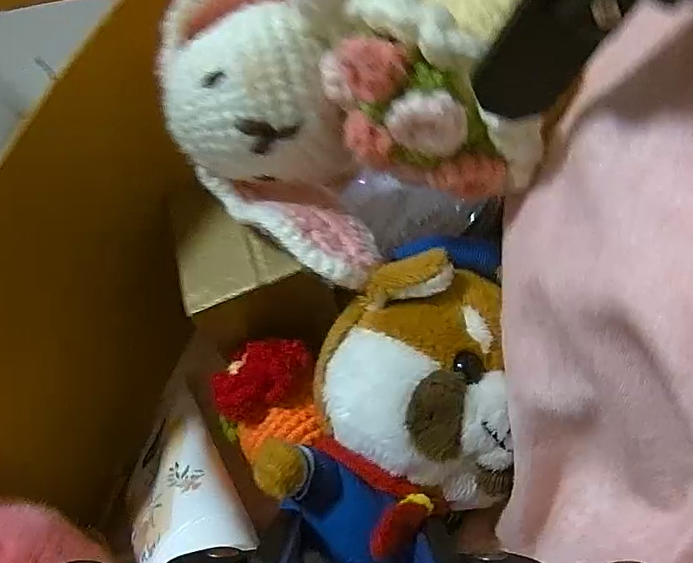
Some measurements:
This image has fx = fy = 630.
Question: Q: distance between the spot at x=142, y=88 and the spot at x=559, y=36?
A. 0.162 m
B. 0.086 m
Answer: A. 0.162 m

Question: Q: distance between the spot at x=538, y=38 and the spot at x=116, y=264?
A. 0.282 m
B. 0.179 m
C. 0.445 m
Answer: B. 0.179 m

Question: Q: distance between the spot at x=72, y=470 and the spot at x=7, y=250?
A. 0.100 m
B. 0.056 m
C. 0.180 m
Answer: A. 0.100 m

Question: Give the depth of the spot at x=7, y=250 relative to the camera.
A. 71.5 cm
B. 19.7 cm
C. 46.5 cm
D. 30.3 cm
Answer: B. 19.7 cm

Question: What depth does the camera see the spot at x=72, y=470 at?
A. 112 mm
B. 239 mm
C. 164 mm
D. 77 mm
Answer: B. 239 mm

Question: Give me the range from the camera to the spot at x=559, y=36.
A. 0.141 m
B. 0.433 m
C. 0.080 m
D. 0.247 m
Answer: A. 0.141 m

